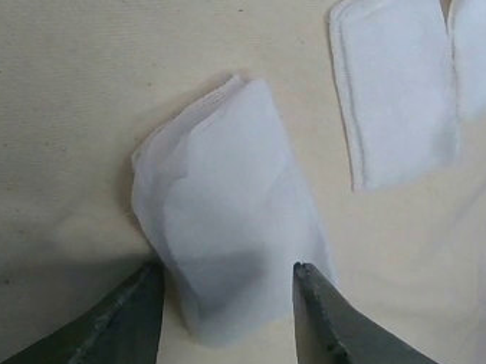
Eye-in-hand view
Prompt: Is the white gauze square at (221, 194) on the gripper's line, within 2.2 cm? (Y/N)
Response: Y

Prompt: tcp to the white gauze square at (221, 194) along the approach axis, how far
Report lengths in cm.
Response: about 1.8 cm

